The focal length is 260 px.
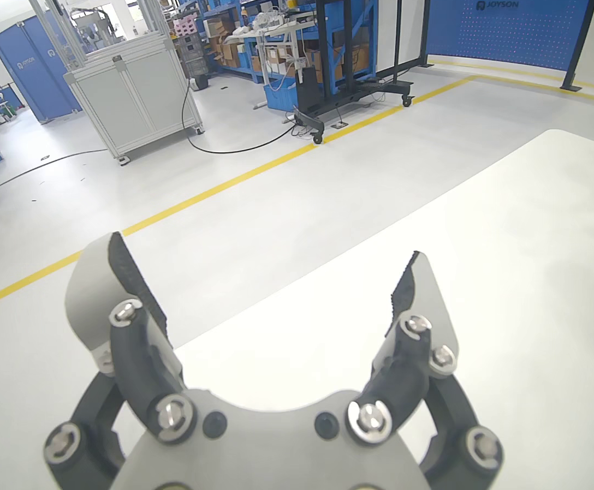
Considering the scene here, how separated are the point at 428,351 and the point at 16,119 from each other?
321.49 inches

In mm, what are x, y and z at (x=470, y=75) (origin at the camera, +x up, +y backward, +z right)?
(1790, -2760, 1838)

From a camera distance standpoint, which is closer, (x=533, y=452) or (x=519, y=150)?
(x=533, y=452)

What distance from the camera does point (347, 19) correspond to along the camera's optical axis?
200.3 cm

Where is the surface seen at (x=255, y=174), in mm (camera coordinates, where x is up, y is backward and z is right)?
(521, -1906, -304)

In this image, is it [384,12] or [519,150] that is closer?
[519,150]

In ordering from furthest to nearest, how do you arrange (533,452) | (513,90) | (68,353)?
(513,90)
(68,353)
(533,452)

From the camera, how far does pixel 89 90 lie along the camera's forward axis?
205.6cm

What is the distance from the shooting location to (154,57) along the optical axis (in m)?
2.18

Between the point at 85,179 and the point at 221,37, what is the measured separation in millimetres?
3664

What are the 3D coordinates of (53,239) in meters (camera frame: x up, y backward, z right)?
(0.035, -1.635, -1.706)

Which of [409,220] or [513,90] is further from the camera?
[513,90]

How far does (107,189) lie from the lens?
210.3 cm

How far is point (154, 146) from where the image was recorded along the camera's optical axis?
268.5cm

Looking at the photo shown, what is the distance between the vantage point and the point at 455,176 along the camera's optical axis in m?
1.55

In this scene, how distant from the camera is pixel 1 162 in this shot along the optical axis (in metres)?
3.17

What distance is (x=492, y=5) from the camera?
2.32m

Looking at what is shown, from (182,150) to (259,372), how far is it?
2.65 meters

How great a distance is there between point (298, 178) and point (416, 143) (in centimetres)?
88.7

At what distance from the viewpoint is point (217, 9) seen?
382.1cm

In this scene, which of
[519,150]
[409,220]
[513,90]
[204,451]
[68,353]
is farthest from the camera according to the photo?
[513,90]

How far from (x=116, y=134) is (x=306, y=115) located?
73.32 inches

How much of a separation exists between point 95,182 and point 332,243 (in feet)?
7.59
